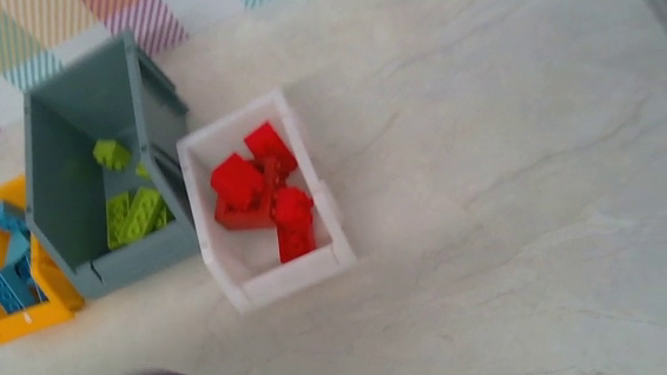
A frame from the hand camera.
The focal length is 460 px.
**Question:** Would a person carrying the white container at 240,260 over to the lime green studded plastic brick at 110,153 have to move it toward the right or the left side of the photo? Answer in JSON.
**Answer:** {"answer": "left"}

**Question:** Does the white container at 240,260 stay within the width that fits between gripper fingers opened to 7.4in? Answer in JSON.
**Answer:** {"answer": true}

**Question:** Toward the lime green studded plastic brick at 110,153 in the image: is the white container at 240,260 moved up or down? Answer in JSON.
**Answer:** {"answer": "up"}

